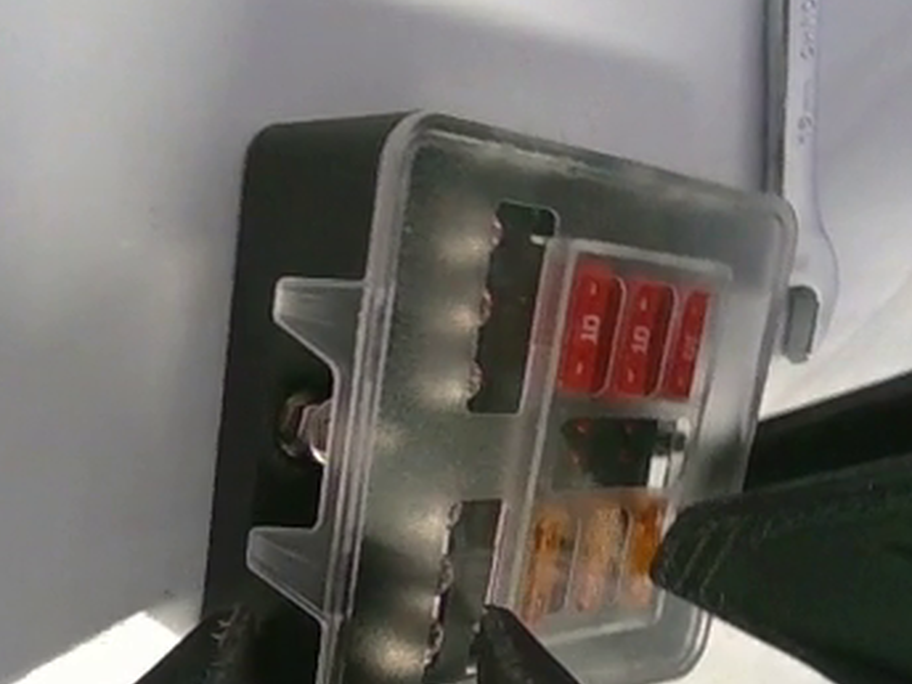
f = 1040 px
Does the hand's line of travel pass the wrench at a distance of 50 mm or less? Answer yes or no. no
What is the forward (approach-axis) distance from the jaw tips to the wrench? Close to 127 mm.
